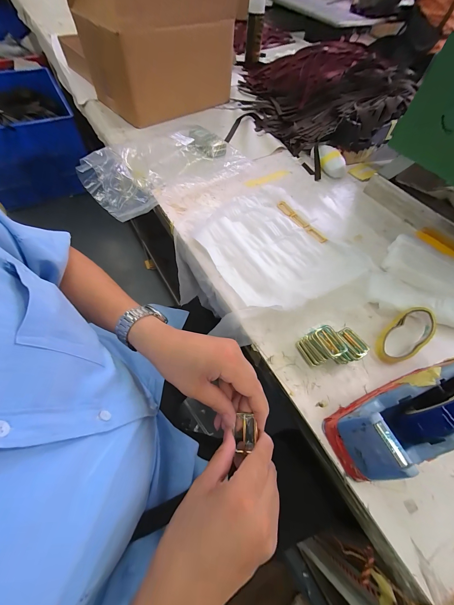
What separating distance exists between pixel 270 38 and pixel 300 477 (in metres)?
1.911

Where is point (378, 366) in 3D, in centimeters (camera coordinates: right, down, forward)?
(23.1, 9.8, 36.5)

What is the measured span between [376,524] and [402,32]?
2164 mm

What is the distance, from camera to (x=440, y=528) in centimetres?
26.7

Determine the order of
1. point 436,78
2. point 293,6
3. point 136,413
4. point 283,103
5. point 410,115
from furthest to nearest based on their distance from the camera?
point 293,6, point 283,103, point 410,115, point 436,78, point 136,413

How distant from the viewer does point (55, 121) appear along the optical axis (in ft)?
4.620

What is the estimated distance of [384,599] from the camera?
0.956ft

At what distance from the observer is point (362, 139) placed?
615mm

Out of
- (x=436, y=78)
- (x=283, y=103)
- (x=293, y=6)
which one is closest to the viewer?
(x=436, y=78)

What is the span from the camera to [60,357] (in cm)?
20.6

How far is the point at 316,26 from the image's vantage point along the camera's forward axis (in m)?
1.347

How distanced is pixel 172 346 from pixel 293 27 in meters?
2.295

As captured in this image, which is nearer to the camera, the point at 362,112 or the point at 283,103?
the point at 362,112

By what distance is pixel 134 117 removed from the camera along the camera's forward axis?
770 mm

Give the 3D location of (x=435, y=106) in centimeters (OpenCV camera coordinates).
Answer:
(28.2, -26.5, 32.4)

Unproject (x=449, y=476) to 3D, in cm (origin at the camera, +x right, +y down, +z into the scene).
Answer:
(27.2, 21.3, 29.3)

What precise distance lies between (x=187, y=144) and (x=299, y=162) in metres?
0.310

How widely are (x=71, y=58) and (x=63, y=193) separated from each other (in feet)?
2.944

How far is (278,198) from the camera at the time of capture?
1.794 ft

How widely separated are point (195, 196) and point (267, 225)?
0.642 ft

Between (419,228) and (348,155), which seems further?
(348,155)

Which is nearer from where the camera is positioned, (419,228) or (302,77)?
(419,228)

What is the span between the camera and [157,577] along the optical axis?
0.186 m
